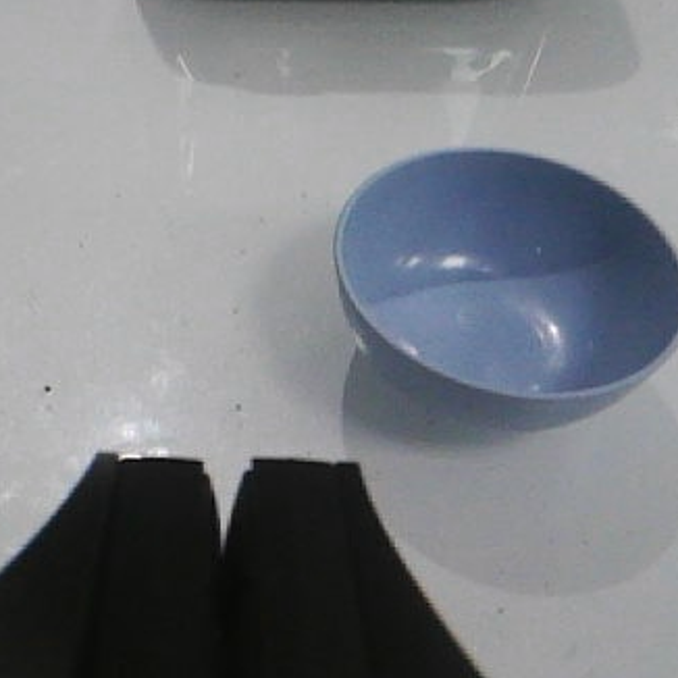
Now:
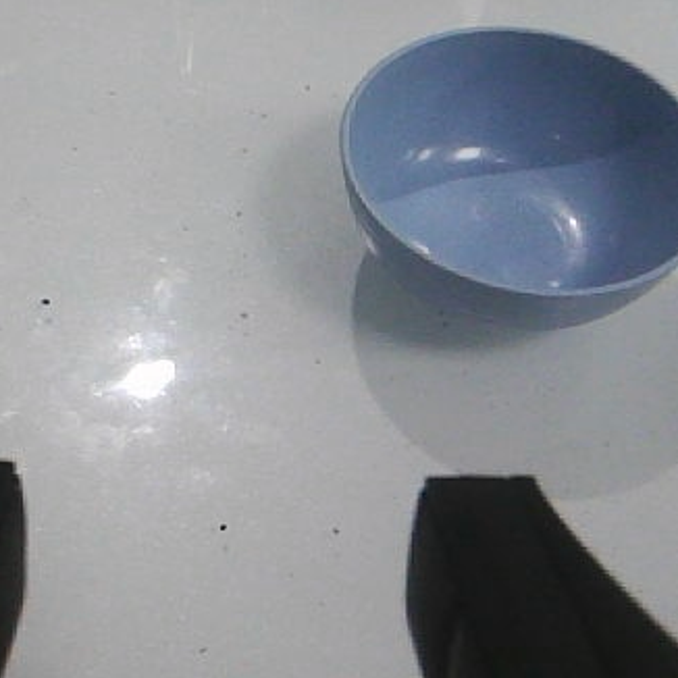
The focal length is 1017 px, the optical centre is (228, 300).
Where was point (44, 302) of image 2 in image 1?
[46, 389]
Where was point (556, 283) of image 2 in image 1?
[536, 386]
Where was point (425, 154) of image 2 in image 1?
[413, 262]
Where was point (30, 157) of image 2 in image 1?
[38, 251]
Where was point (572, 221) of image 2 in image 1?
[553, 328]
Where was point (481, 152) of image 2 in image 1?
[466, 261]
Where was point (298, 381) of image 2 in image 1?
hidden
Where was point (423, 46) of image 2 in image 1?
[412, 161]
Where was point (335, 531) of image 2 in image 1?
hidden
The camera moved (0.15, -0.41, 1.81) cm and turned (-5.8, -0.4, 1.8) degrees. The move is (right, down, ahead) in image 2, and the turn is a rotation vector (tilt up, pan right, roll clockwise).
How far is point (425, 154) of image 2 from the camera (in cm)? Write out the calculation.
Same point in image 1: (413, 262)
Lens distortion: small
With the camera's turn undone = (413, 262) rotated by (5.8, 0.4, -1.8) degrees = (419, 152)
Disparity in x = 419 - 425 = -6 px, too small to triangulate
Depth by eye ~ 43.0 cm
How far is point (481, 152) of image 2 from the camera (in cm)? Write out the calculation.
Same point in image 1: (466, 261)
Lens distortion: small
With the camera's turn undone = (466, 261) rotated by (5.8, 0.4, -1.8) degrees = (473, 149)
Disparity in x = 473 - 481 = -8 px, too small to triangulate
Depth by eye ~ 43.4 cm
